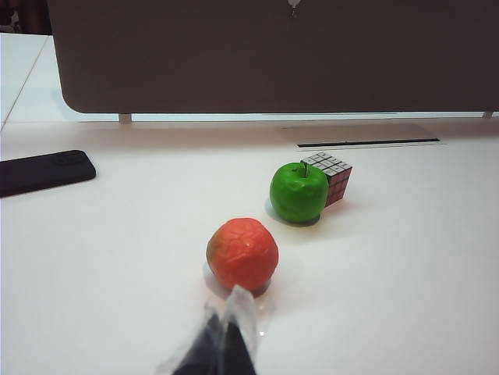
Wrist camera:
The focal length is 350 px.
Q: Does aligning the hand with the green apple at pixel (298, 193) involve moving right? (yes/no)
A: yes
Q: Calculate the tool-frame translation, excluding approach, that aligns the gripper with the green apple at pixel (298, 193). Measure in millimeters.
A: 60 millimeters right and 144 millimeters down.
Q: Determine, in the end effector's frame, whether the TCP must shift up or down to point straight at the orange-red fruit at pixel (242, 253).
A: Down.
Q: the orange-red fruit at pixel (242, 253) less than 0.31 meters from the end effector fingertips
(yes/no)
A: yes
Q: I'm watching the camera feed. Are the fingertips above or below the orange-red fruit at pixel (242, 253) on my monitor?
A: Below.
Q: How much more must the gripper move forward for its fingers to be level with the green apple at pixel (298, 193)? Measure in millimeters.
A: Approx. 327 millimeters.
